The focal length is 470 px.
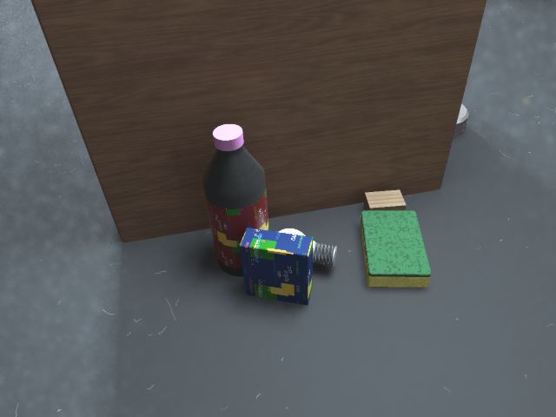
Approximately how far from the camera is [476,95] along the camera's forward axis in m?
0.88

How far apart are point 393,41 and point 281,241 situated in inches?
9.81

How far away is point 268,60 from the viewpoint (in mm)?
499

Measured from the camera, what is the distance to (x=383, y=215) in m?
0.61

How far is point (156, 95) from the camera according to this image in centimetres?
49.9

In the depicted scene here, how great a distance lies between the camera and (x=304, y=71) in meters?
0.52

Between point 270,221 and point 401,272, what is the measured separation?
193 mm

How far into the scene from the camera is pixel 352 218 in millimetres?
641

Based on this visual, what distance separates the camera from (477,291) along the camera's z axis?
1.779 ft

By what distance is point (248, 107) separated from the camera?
53.0 centimetres

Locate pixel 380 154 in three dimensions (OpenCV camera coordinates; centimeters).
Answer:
(13.4, -7.1, 61.4)

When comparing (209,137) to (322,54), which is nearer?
(322,54)

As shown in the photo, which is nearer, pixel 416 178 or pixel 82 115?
pixel 82 115

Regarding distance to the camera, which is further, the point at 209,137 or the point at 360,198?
the point at 360,198

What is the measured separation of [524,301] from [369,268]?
0.18 meters

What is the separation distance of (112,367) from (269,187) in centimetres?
27.9

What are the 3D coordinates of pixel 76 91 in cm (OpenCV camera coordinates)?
(-20.5, -11.9, 47.9)

